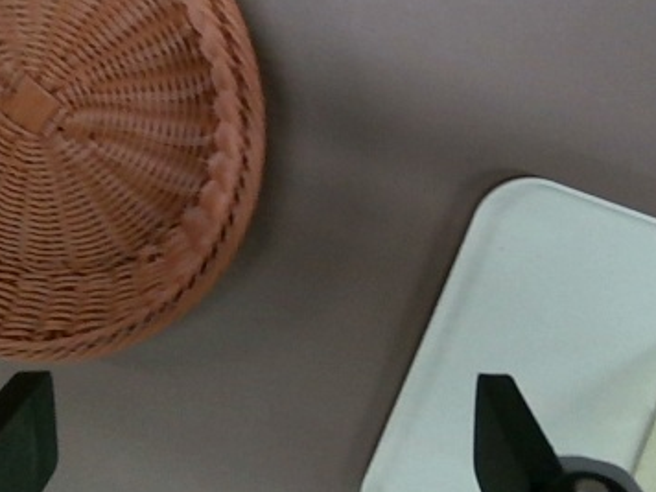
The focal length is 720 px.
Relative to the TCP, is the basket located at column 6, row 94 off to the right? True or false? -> false
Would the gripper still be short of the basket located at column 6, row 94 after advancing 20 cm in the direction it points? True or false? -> true
